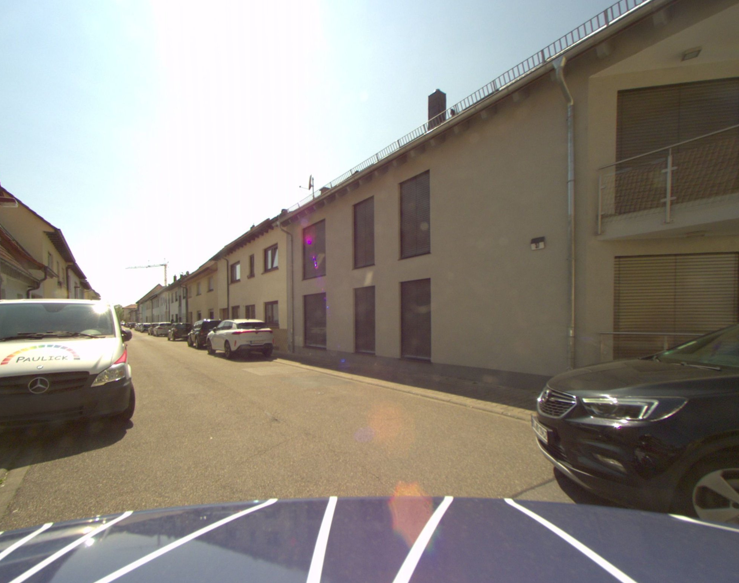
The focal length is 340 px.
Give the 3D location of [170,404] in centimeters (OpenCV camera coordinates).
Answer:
(-384, 216, 599)

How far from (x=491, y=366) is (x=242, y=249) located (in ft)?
58.2

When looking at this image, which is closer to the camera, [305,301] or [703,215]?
[703,215]

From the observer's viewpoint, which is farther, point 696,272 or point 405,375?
point 405,375

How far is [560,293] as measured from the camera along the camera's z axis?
22.3ft

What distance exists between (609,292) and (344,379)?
19.7 ft

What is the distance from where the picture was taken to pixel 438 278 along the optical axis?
8.96 metres

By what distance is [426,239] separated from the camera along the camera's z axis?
9.49 m

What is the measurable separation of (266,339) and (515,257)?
9379mm

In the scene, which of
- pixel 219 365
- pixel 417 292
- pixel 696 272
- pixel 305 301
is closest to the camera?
pixel 696 272

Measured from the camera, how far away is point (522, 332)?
727 cm

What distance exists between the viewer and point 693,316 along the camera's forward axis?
6.36 m

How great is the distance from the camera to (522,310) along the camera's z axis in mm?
7290

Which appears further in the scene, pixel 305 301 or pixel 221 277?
pixel 221 277

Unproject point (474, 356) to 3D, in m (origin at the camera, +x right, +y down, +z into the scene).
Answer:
(2.35, 1.52, 8.04)

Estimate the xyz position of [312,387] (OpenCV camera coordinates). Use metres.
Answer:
(-1.42, 2.30, 7.90)

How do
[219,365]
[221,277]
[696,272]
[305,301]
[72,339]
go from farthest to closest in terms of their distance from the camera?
[221,277] → [305,301] → [219,365] → [696,272] → [72,339]

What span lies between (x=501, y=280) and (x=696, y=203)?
317 centimetres

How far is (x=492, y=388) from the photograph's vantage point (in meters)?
7.68

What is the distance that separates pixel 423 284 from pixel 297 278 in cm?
729

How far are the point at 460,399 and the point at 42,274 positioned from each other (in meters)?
16.2

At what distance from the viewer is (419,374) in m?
9.32

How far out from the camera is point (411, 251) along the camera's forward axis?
982 centimetres
